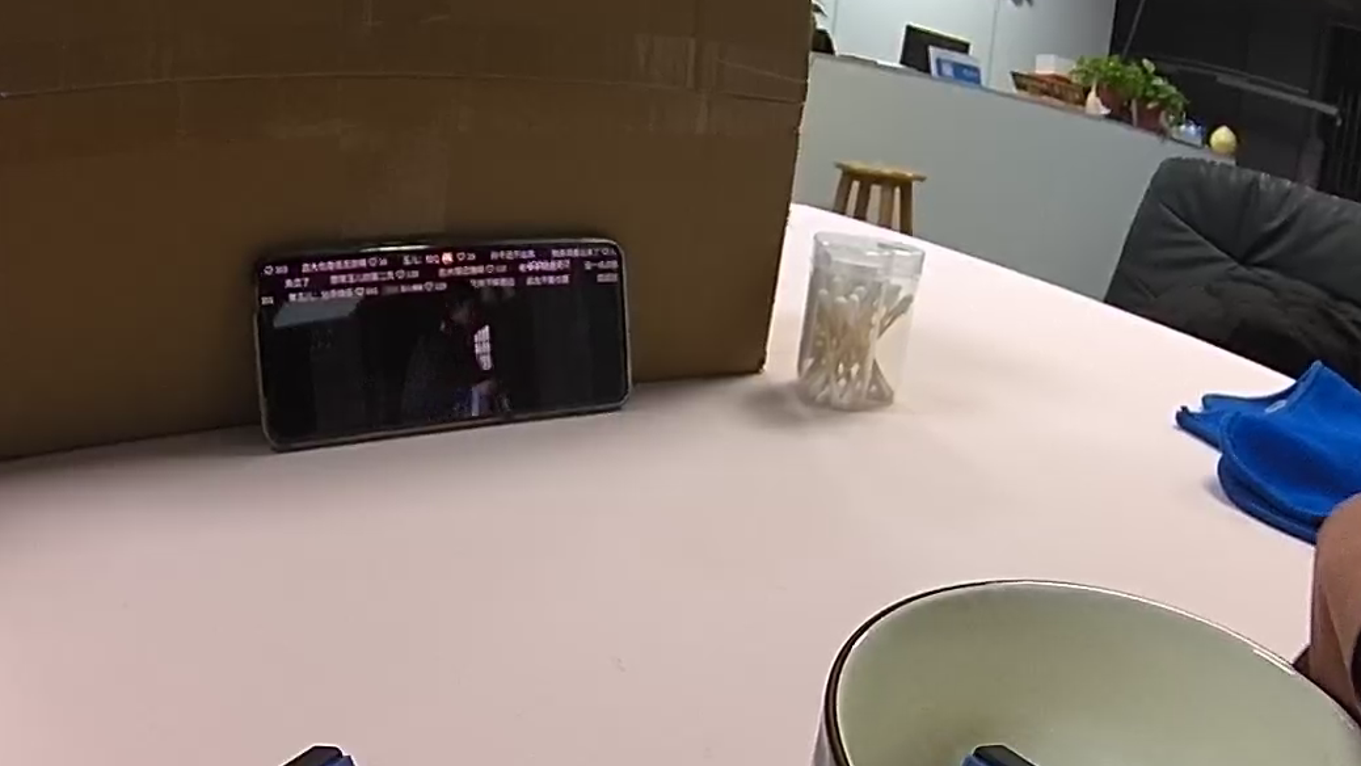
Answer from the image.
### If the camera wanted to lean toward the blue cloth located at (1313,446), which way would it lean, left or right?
Right

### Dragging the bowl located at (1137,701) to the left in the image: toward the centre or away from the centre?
Toward the centre

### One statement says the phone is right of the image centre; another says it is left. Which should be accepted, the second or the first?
The second

